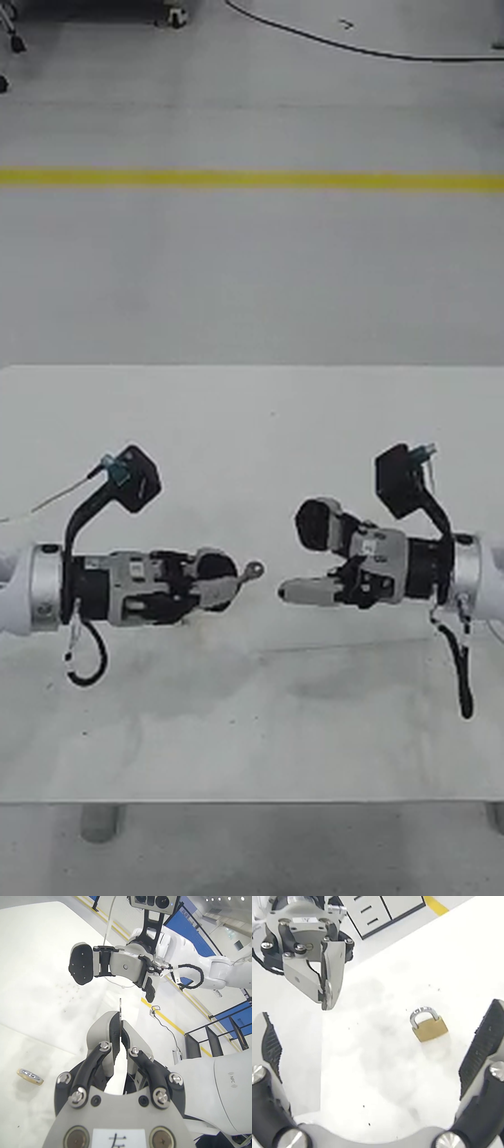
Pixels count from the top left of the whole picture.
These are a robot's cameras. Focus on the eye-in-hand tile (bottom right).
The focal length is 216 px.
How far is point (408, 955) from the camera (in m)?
0.488
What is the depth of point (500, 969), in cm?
33.5
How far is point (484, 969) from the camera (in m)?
0.352
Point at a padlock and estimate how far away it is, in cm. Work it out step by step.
Location: (428, 1027)
Opposite edges: (412, 1030), (440, 1016)
Apparent span = √((440 - 412)² + (1030 - 1016)²) = 31 px
Actual span ≈ 4.3 cm
Depth = focal length × actual span / apparent span = 216 × 4.3 / 31 = 30.0 cm
